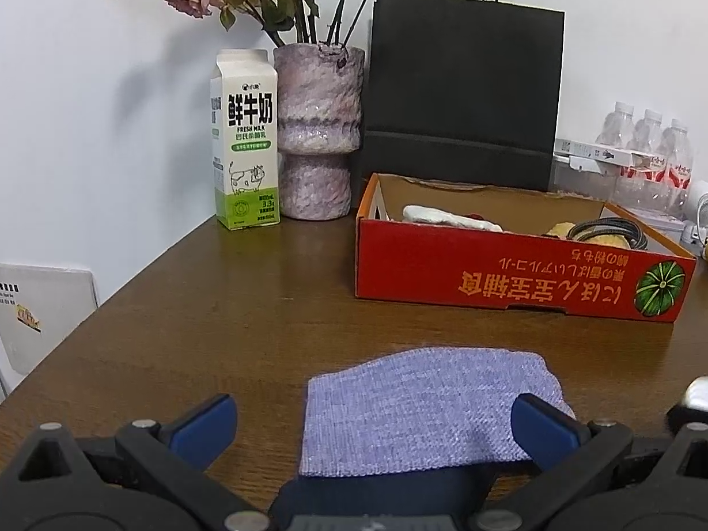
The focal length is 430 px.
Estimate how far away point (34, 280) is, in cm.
76.3
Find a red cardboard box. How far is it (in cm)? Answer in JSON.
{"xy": [410, 262], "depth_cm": 34.9}
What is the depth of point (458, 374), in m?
0.221
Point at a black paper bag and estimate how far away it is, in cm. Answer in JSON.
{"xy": [461, 93], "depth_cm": 50.4}
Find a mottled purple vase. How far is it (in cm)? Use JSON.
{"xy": [320, 80], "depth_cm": 49.0}
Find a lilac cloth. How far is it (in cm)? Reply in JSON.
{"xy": [429, 408], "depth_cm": 19.5}
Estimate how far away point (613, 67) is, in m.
0.559
